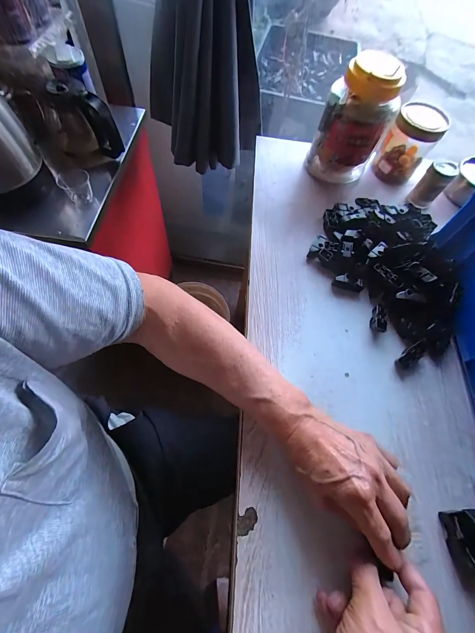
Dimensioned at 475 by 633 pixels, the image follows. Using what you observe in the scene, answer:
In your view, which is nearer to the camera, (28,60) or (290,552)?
(290,552)

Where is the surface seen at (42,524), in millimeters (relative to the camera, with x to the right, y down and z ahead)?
(-167, 178, 233)

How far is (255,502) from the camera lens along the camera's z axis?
0.297 metres

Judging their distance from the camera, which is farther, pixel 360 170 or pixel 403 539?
pixel 360 170

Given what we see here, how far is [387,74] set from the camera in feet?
1.305

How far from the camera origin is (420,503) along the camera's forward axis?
308mm

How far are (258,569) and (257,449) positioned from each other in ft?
0.351

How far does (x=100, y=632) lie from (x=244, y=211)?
1.130 metres

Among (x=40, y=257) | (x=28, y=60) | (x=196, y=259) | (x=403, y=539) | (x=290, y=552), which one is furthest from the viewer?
(x=196, y=259)

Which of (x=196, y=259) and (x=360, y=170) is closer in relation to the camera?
(x=360, y=170)

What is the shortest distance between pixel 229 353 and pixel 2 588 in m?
0.233

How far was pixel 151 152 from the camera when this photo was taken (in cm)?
80.4

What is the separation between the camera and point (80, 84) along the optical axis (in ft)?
1.600

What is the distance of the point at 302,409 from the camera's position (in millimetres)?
300

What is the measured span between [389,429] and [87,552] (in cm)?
35.4

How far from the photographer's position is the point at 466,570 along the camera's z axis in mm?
280

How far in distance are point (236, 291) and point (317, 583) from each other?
112.8 centimetres

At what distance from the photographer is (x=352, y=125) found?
0.437 meters

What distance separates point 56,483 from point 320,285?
15.63 inches

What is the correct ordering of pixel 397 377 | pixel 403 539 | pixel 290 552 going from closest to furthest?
1. pixel 403 539
2. pixel 290 552
3. pixel 397 377

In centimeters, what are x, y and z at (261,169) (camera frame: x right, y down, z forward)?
(4.5, -28.0, 51.9)

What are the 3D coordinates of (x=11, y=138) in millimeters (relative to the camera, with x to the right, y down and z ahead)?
(-367, -288, 442)

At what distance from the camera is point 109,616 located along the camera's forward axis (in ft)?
0.887
